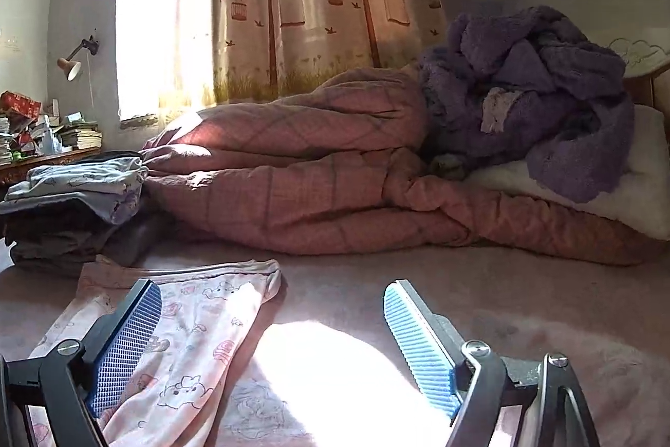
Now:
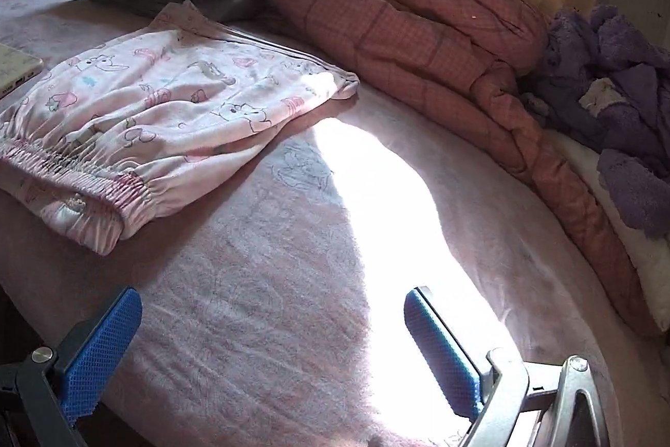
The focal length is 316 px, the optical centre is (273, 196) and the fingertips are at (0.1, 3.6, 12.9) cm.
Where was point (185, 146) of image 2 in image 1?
out of view
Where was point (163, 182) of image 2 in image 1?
out of view
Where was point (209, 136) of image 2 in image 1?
[164, 440]
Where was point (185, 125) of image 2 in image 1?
[144, 422]
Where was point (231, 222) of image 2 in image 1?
out of view
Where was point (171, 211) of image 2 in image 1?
out of view
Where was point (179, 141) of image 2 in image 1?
out of view
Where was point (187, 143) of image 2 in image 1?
out of view
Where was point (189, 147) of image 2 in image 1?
out of view
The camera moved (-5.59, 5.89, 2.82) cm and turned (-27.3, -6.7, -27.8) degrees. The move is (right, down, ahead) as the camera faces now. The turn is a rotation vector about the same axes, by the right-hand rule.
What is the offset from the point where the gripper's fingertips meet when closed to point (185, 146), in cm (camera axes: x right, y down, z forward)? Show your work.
Same point in image 1: out of view, so can't triangulate
Depth ≈ 15.7 cm
Right of the camera ≈ -4.5 cm
Down from the camera ≈ -2.6 cm
Offset = (right, down, depth) - fingertips = (-4.5, -2.6, 15.7) - (0.1, 3.6, 12.9) = (-4.6, -6.2, 2.8) cm
Would closing now pinch that exact spot? no
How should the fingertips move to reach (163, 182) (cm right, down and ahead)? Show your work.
Same point in image 1: out of view, so can't triangulate
Depth ≈ 13.6 cm
Right of the camera ≈ -4.9 cm
Down from the camera ≈ -0.6 cm
Offset = (right, down, depth) - fingertips = (-4.9, -0.6, 13.6) - (0.1, 3.6, 12.9) = (-5.0, -4.2, 0.7) cm
Would closing now pinch that exact spot? no
